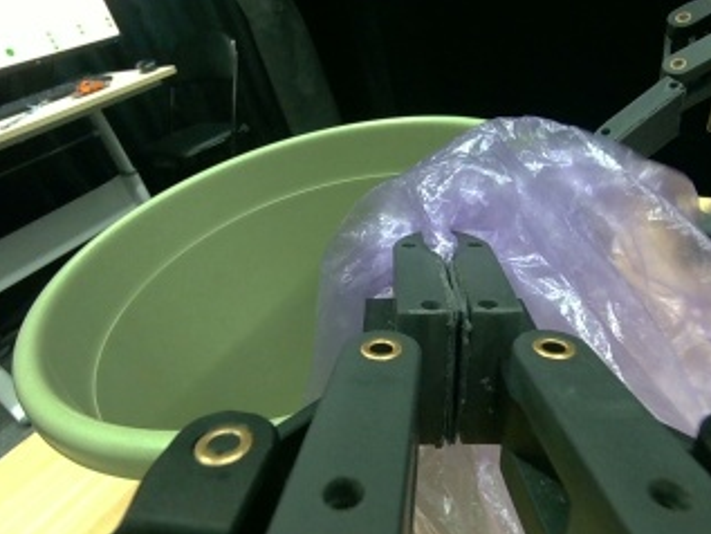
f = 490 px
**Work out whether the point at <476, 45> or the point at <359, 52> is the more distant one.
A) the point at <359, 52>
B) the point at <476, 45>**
A)

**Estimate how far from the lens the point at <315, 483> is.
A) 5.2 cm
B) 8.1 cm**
A)

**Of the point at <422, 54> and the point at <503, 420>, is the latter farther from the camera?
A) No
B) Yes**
A)

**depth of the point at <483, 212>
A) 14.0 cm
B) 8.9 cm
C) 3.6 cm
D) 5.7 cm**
A)

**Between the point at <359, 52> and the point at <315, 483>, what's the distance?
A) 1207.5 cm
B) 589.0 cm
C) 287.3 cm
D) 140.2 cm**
D)

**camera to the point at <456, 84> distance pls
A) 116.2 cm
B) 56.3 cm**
A)

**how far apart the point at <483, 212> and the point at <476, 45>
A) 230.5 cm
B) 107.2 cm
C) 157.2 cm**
B)

